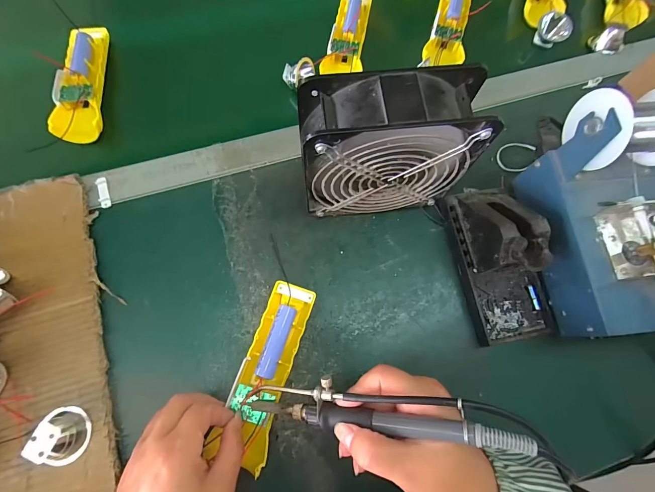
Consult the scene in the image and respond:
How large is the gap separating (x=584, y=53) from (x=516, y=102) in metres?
0.17

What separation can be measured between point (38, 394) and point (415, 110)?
1.303ft

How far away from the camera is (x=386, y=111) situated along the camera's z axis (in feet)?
0.75

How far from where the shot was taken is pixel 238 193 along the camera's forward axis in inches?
14.47

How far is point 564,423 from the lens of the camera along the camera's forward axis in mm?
441

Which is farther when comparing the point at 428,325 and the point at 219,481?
the point at 428,325

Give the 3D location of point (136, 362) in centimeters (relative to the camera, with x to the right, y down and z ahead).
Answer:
(-18.5, 11.3, 31.7)

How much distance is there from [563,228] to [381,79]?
0.23m

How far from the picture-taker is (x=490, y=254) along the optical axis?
31.2cm

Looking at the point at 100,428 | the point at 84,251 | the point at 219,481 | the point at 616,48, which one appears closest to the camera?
the point at 219,481

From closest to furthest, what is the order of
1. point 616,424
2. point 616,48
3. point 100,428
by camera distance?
point 100,428 < point 616,424 < point 616,48

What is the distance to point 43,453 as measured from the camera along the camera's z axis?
257mm

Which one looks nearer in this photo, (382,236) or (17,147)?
(382,236)

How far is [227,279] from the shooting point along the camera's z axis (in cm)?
33.9

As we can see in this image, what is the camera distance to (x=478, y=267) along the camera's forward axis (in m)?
0.33

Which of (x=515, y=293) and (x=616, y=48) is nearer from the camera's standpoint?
(x=515, y=293)

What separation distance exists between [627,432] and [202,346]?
18.68 inches

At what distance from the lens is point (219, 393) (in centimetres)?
30.7

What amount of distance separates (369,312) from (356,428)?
0.434ft

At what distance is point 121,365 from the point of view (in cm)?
31.5

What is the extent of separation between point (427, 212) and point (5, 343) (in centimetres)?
43.5

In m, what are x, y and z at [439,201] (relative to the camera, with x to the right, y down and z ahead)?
(0.127, -0.050, 0.369)

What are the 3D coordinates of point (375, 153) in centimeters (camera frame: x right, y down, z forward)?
(3.6, -7.0, 24.6)
